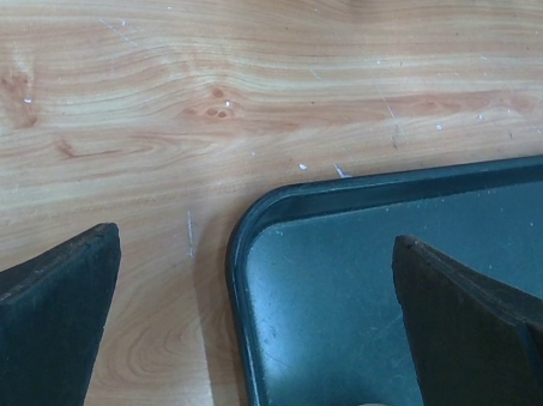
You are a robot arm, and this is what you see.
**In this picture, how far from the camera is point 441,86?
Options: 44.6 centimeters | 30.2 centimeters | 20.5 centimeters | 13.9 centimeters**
30.2 centimeters

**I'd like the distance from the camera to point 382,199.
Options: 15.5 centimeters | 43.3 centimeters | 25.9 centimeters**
25.9 centimeters

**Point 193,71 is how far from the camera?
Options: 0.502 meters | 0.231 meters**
0.231 meters

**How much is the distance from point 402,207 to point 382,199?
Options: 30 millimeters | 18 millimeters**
18 millimeters

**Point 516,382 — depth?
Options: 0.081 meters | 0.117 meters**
0.081 meters

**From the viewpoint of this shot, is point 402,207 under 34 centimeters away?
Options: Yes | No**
Yes

